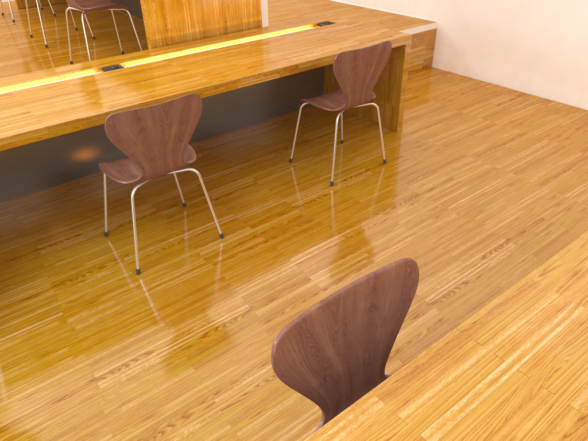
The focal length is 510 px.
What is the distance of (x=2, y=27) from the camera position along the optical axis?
4.38 meters

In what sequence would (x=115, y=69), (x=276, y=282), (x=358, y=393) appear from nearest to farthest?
(x=358, y=393) → (x=276, y=282) → (x=115, y=69)

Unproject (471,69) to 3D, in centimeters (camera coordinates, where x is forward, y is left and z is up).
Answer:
(417, -145, 123)

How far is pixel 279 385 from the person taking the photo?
165cm

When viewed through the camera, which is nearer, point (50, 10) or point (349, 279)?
point (349, 279)

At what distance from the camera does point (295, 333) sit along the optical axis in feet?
3.02

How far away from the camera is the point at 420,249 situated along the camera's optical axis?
224 centimetres

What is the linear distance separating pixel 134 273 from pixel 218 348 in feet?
1.92

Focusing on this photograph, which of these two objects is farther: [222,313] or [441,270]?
[441,270]

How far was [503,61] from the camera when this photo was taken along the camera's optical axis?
392cm

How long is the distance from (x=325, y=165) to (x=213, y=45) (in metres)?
0.94

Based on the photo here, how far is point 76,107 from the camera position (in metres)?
2.10

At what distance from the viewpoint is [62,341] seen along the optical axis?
1823 mm

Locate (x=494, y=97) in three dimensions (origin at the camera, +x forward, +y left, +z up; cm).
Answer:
(379, -149, 91)

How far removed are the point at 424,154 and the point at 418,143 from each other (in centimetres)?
16

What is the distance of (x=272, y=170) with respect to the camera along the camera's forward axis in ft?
9.47

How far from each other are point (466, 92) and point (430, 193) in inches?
64.3

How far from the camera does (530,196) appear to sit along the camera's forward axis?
8.54 feet

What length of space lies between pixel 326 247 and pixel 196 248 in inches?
23.0

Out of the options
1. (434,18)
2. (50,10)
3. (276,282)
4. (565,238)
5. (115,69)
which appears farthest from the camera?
(50,10)

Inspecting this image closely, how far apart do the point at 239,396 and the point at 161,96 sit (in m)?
1.29

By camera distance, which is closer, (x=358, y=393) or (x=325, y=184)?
(x=358, y=393)

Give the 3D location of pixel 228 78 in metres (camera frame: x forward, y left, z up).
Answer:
(2.37, 0.31, 0.66)
